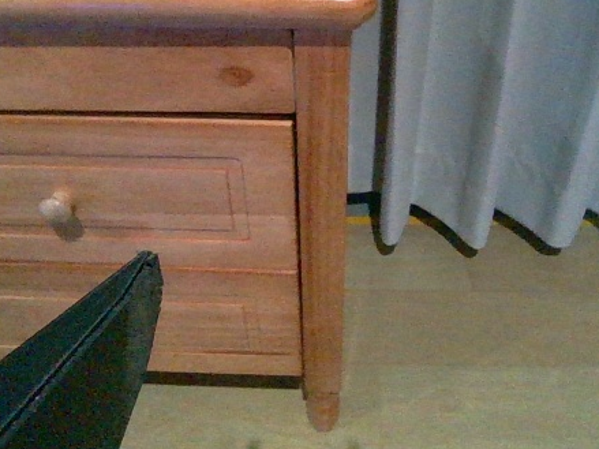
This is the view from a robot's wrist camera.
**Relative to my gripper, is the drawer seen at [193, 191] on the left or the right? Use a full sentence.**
Relative to the end effector, the drawer seen at [193, 191] falls on the left.

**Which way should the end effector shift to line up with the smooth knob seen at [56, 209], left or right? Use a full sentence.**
Aligning the TCP with the smooth knob seen at [56, 209] requires a shift to the left.

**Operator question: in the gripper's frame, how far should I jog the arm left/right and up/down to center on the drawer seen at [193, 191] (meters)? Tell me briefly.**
You'd move 0.121 meters to the left and 0.174 meters down.

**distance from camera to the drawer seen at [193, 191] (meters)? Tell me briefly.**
The drawer seen at [193, 191] sits 0.431 meters from the camera.

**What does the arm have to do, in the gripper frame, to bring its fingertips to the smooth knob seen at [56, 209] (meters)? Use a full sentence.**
It's 0.230 meters to the left, 0.186 meters down and 0.272 meters forward in the gripper's frame.

